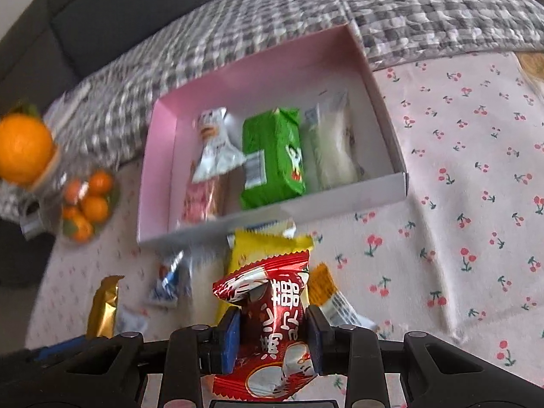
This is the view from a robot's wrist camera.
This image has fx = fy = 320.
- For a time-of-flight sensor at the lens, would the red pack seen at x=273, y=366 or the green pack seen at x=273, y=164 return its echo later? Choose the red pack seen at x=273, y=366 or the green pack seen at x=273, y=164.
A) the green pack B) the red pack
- A
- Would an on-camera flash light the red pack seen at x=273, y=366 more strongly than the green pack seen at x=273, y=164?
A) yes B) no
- A
